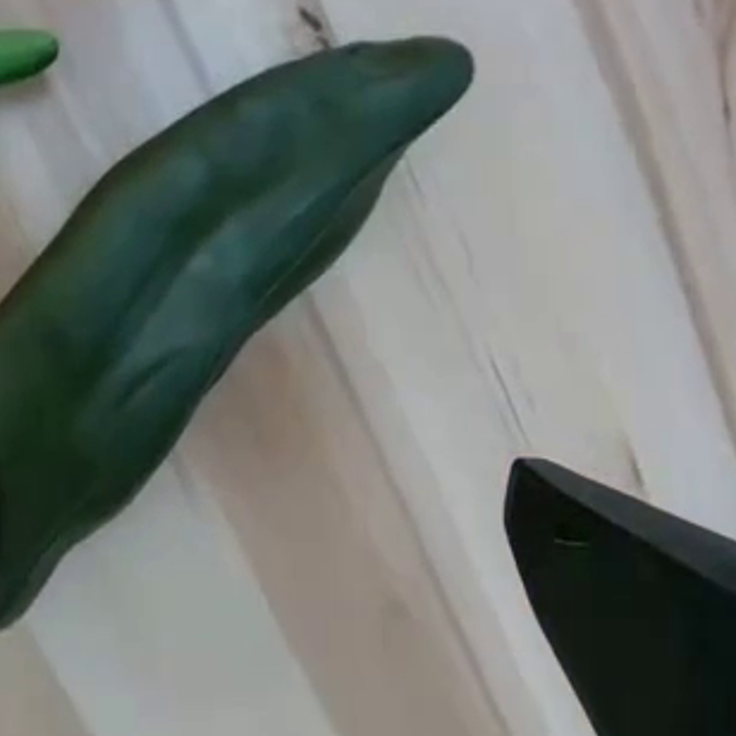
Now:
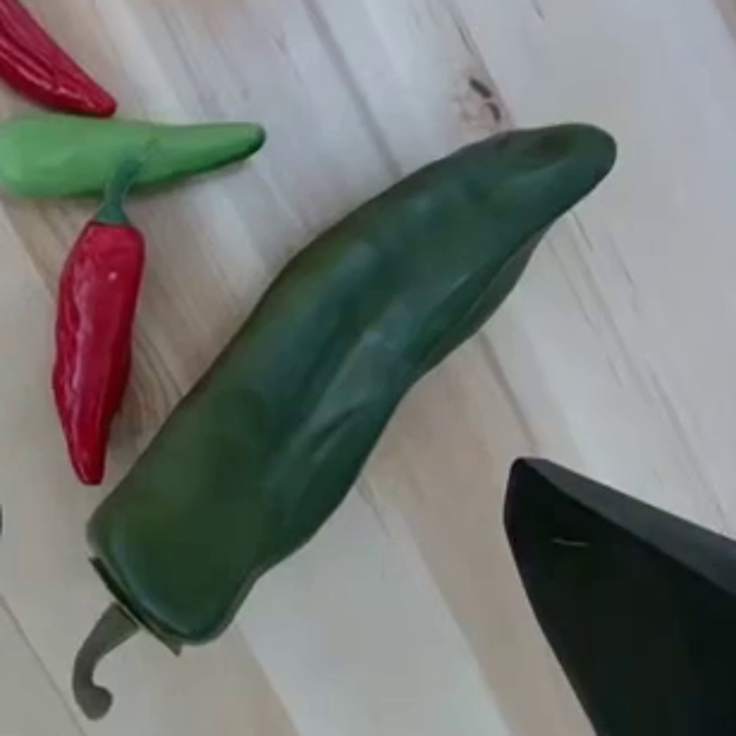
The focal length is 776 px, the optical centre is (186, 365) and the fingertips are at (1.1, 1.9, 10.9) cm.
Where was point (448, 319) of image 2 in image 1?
[292, 245]
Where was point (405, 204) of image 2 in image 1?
[237, 109]
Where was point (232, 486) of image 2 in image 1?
[30, 435]
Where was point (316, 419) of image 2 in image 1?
[131, 360]
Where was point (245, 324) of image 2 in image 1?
[46, 249]
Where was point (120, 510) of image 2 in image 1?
out of view
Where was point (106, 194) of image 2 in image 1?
out of view
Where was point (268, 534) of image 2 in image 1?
[72, 497]
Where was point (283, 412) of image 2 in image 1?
[91, 351]
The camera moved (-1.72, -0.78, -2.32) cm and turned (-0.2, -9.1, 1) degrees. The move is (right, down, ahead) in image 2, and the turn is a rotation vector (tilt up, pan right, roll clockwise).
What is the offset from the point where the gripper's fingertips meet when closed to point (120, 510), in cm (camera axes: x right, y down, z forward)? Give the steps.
In image 1: out of view, so can't triangulate
Depth by eye ≈ 14.4 cm
Right of the camera = (x - centre x) × depth / focal length = (120 - 186) × 14.4 / 776 = -1.2 cm
Down from the camera = (y - centre y) × depth / focal length = (510 - 365) × 14.4 / 776 = 2.7 cm
Offset = (right, down, depth) - fingertips = (-1.2, 2.7, 14.4) - (1.1, 1.9, 10.9) = (-2.3, 0.8, 3.5) cm
Would the fingertips close on that exact spot? no
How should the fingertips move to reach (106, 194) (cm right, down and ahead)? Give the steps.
In image 1: out of view, so can't triangulate
Depth by eye ≈ 15.5 cm
Right of the camera = (x - centre x) × depth / focal length = (106 - 186) × 15.5 / 776 = -1.6 cm
Down from the camera = (y - centre y) × depth / focal length = (194 - 365) × 15.5 / 776 = -3.4 cm
Offset = (right, down, depth) - fingertips = (-1.6, -3.4, 15.5) - (1.1, 1.9, 10.9) = (-2.7, -5.3, 4.6) cm
Would the fingertips close on that exact spot? no
